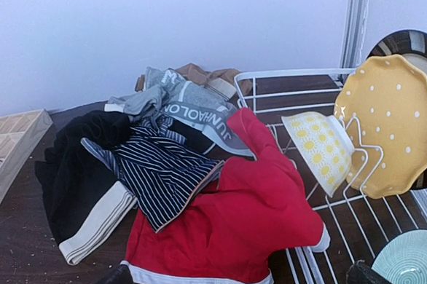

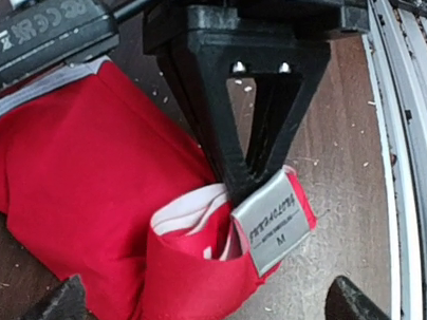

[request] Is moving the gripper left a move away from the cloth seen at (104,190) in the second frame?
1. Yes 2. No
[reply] 2
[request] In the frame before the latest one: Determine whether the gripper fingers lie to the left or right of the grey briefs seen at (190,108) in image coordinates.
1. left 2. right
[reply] 2
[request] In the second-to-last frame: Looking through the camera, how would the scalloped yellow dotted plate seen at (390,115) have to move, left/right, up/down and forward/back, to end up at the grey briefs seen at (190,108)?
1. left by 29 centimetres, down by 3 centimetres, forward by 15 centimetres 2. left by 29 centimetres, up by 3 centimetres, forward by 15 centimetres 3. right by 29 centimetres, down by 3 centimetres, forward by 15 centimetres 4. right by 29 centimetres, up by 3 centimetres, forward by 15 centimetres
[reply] 2
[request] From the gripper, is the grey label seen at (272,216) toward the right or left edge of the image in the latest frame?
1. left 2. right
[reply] 2
